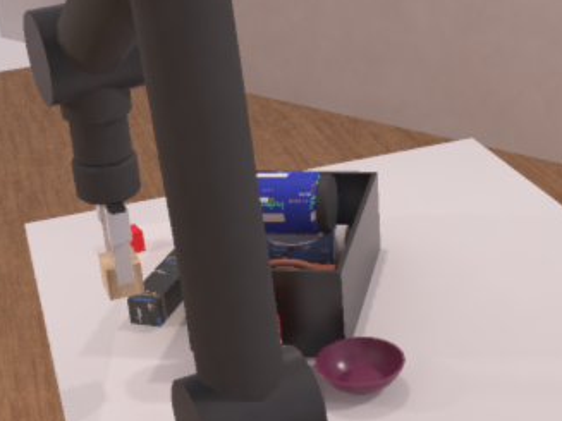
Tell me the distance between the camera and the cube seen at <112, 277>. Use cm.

129

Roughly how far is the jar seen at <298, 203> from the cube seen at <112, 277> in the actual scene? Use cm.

27

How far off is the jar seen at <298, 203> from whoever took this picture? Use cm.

142

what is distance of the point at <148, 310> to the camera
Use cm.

144

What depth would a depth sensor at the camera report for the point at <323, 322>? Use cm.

132

